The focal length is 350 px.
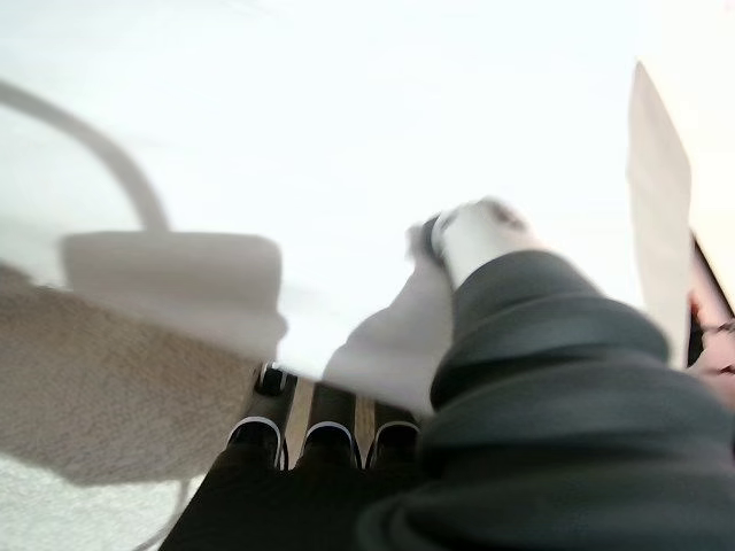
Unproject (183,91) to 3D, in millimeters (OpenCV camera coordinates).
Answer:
(-85, -88, 164)

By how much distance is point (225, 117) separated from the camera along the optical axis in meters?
0.171

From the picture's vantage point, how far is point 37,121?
5.52 inches

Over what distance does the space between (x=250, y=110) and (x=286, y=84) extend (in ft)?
0.082

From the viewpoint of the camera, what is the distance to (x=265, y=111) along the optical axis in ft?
0.589

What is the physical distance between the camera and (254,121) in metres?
0.177

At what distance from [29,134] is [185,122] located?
0.058m

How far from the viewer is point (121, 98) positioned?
15.3 cm

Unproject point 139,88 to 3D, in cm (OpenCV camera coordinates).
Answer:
(-10.0, -8.5, 15.6)

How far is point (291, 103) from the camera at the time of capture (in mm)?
185

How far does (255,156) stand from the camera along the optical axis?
0.175 m

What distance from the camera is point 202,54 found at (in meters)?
0.169
